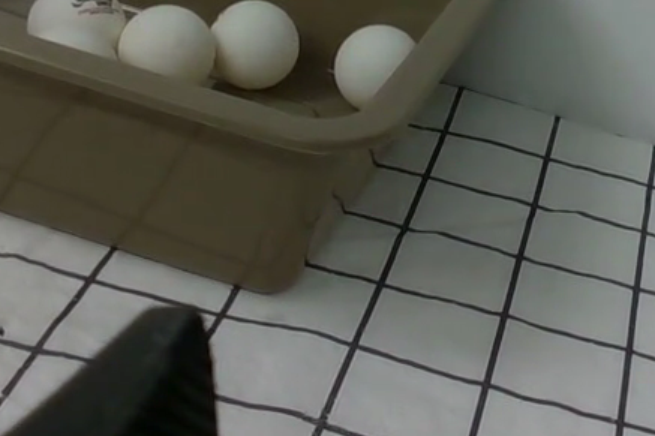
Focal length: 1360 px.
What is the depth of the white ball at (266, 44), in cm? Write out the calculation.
Actual span ≈ 3.6 cm
Edges: (216, 44), (299, 44)
Span in pixels = 299 − 216 = 83 px
Depth = focal length × actual span / span in pixels = 1360 × 3.6 / 83 = 59.0 cm
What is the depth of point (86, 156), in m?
0.470
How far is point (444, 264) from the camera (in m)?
0.532
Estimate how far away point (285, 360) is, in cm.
46.5
